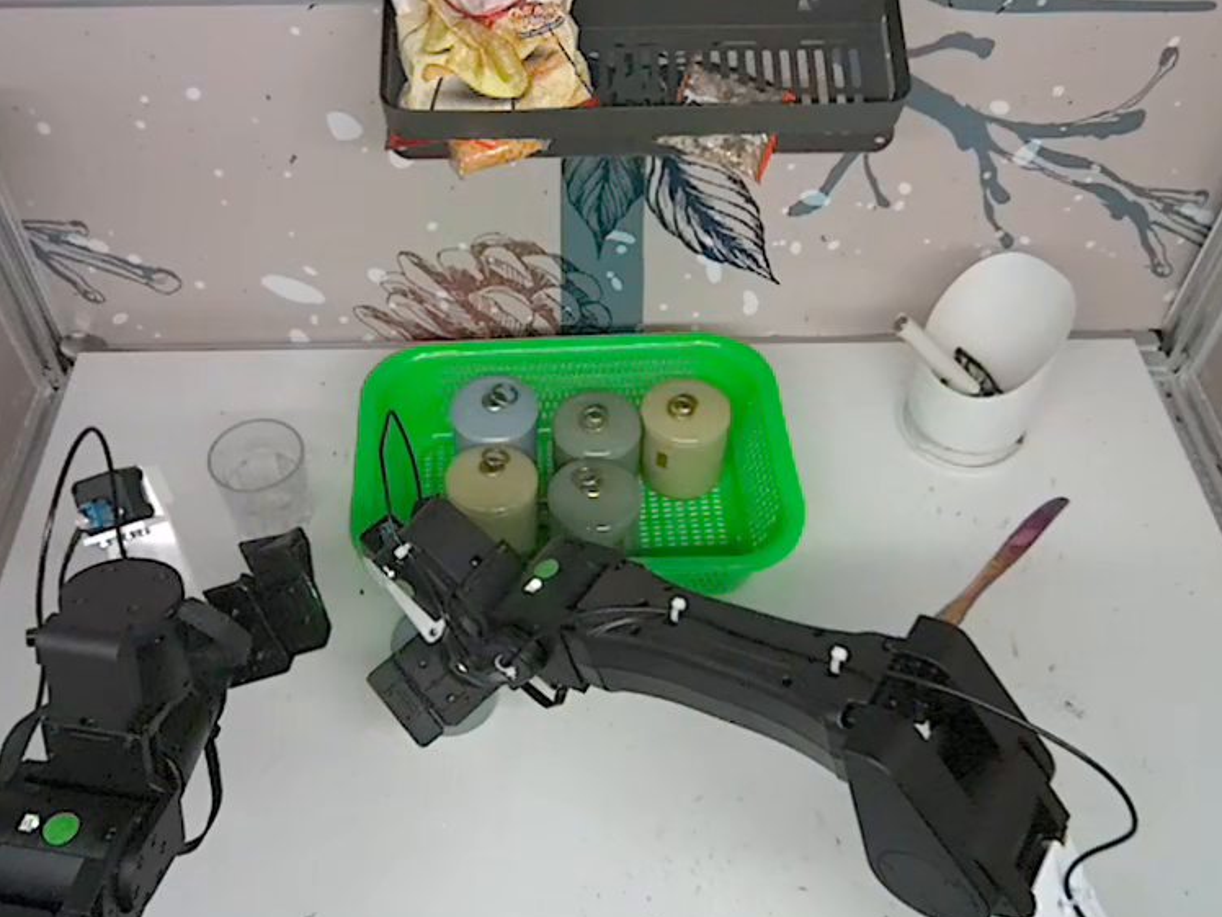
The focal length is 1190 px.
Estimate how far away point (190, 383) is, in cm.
121.7
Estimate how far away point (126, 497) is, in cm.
63.9
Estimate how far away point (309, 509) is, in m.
1.087
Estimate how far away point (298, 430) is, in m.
1.049
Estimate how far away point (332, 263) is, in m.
1.218
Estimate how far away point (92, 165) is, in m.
1.115
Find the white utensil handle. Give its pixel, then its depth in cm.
(948, 368), 106.1 cm
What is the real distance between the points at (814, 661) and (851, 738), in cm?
5.3
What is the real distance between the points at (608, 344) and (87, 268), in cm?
54.0
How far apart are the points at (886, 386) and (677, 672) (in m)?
0.636
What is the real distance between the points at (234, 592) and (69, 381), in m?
0.659
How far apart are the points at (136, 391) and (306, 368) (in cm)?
17.4
